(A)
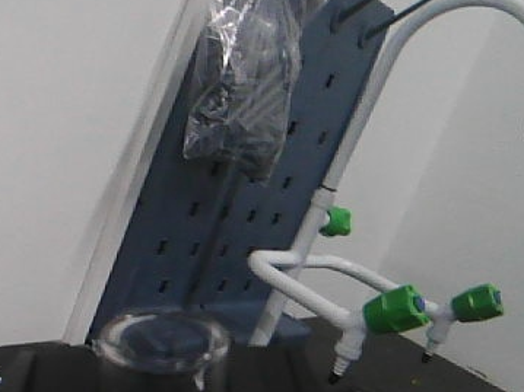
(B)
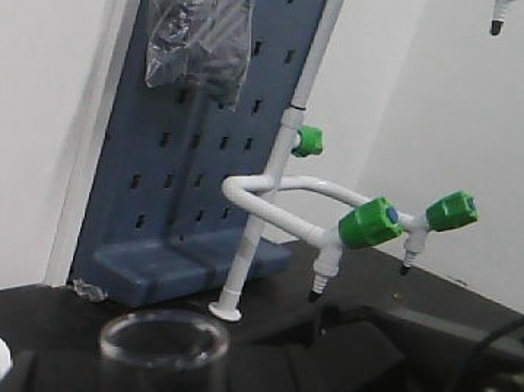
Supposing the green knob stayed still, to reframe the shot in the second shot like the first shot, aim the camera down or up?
up
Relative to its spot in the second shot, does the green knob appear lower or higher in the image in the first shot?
lower
